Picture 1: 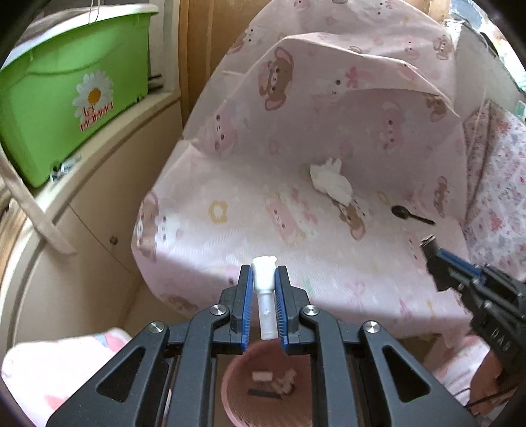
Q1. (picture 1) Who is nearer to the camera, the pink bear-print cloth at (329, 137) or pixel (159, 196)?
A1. Pixel (159, 196).

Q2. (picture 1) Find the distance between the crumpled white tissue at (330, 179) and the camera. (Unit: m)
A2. Around 0.277 m.

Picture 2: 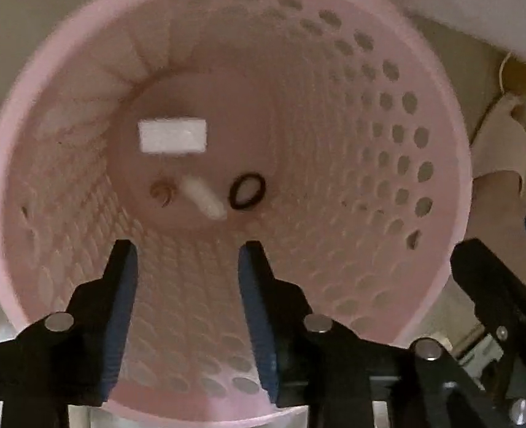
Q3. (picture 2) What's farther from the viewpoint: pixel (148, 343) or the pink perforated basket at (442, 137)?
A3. Pixel (148, 343).

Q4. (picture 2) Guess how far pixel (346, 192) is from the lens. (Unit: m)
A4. Around 0.289 m.

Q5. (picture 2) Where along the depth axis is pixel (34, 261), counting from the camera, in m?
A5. Around 0.157 m.

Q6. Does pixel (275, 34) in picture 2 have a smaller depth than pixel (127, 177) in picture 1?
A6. Yes.

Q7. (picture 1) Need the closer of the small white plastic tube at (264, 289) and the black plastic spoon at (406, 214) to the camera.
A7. The small white plastic tube.

